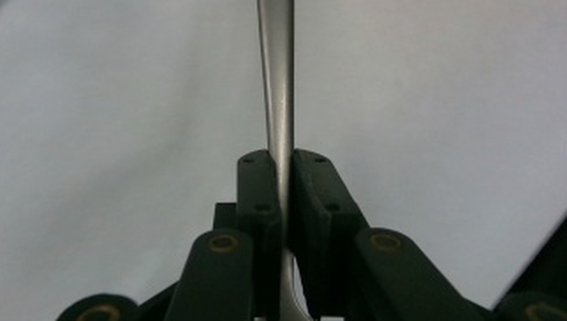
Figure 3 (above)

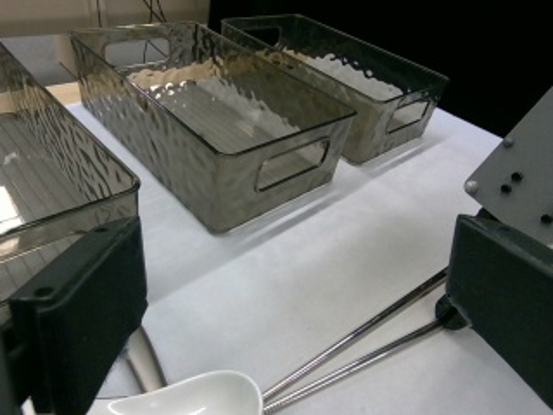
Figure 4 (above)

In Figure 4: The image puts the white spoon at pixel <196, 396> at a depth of 19.6 cm.
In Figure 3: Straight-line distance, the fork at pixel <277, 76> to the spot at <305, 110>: 5.7 cm.
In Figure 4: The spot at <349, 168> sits 40.7 cm from the camera.
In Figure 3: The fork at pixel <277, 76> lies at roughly 9.2 cm from the camera.
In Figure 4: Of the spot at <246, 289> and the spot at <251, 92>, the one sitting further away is the spot at <251, 92>.
